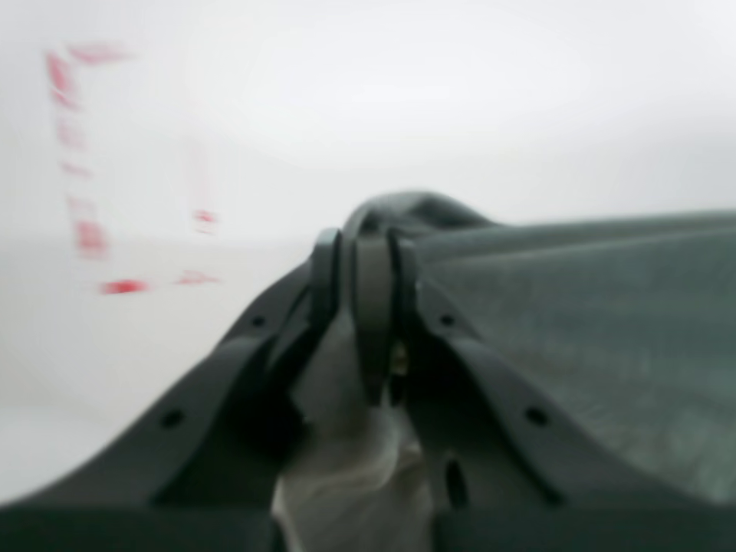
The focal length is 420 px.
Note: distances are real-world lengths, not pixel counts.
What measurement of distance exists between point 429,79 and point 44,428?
353 millimetres

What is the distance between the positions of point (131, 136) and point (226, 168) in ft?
0.247

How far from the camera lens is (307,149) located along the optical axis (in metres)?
0.282

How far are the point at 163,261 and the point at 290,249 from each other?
89mm

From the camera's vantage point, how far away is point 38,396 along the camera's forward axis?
27.9 centimetres

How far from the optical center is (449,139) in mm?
278

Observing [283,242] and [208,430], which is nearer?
[208,430]

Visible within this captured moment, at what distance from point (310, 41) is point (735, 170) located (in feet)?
0.941

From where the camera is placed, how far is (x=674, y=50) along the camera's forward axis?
272mm

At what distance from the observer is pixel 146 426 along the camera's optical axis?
6.0 cm

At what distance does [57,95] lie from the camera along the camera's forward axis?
0.299 metres

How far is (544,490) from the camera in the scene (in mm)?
51

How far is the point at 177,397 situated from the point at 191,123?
27.3cm

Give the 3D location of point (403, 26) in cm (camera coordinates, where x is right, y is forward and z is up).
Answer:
(2.4, 28.5, 17.0)

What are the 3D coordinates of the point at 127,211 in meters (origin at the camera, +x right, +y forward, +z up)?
(-0.168, 0.288, 0.045)

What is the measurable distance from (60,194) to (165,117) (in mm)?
94

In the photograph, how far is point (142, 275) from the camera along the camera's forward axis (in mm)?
283

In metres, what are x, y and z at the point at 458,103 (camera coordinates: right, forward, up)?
(0.060, 0.280, 0.115)

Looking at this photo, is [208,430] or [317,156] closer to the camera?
[208,430]

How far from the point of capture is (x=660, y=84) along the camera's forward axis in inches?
10.65

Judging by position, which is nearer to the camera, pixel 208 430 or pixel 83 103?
pixel 208 430
